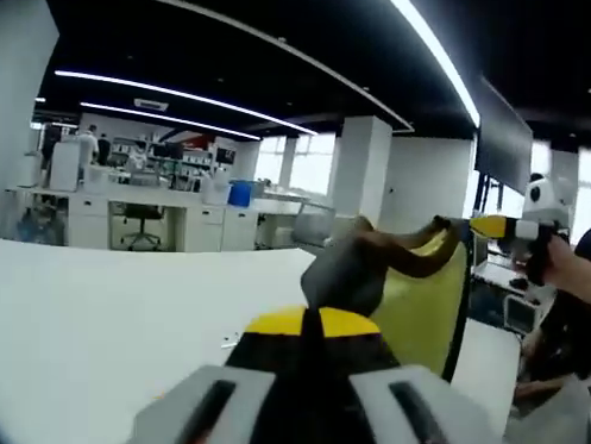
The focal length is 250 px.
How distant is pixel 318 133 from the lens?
583.4 cm

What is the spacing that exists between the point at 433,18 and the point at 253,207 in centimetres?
282.8

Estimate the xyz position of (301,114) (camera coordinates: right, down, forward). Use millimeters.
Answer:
(119, -2417, 5344)

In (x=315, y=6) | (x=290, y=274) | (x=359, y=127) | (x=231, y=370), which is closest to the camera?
(x=231, y=370)

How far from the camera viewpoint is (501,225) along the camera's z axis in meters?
0.23

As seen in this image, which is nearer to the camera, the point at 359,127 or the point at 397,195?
the point at 359,127

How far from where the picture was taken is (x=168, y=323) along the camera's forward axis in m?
0.52

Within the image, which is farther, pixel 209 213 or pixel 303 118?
pixel 303 118

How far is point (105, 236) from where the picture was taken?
175.3 centimetres

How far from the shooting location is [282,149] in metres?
6.00

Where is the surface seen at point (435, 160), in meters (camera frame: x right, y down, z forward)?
(3.017, -1.293, 4.700)

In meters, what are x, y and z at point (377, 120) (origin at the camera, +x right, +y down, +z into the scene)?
(1.602, -1.968, 4.464)

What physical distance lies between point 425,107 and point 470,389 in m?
4.48

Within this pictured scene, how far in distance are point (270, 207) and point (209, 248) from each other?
98.5cm

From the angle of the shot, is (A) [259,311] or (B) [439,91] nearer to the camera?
(A) [259,311]

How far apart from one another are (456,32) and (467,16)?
0.953 feet

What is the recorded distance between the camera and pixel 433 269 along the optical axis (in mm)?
173

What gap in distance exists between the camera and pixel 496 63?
1749 mm

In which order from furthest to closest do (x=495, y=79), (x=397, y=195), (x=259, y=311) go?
1. (x=397, y=195)
2. (x=495, y=79)
3. (x=259, y=311)

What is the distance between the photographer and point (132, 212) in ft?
8.80

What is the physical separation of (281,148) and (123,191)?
172.45 inches

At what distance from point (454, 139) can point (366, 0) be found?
3912 mm

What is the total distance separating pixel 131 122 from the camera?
505.9 cm
